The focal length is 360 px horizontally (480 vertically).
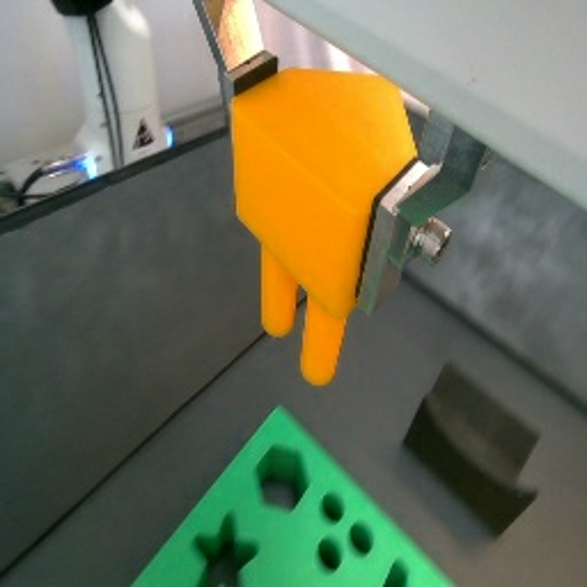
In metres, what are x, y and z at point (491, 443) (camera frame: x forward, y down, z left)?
(0.441, 0.137, -0.254)

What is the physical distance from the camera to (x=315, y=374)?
188mm

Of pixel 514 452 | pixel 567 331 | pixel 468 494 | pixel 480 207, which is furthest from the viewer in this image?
pixel 480 207

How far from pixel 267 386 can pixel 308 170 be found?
14.38 inches

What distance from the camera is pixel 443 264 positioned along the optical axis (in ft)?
1.943

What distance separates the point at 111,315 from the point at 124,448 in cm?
10.9

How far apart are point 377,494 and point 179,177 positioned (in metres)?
0.365

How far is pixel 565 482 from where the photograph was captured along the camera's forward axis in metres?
0.430

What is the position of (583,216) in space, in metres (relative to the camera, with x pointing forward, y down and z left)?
(0.524, -0.088, -0.438)

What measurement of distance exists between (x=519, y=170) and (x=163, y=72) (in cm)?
85.2

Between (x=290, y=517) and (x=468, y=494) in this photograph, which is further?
(x=468, y=494)

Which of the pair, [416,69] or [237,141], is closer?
[416,69]

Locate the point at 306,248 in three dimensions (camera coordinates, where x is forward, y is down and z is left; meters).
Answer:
(0.136, -0.013, -0.007)

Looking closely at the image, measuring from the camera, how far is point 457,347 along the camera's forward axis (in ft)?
1.771

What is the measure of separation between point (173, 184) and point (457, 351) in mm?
438

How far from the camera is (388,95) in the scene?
143 mm

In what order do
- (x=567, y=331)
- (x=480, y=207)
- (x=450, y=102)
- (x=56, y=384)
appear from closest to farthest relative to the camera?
1. (x=450, y=102)
2. (x=56, y=384)
3. (x=567, y=331)
4. (x=480, y=207)

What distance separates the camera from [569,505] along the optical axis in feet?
1.357

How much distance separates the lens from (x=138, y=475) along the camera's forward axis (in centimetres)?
38.3

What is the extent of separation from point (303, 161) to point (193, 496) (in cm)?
33.5

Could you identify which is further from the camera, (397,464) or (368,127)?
(397,464)

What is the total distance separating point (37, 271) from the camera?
13.55 inches

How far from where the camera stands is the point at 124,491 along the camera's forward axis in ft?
1.221
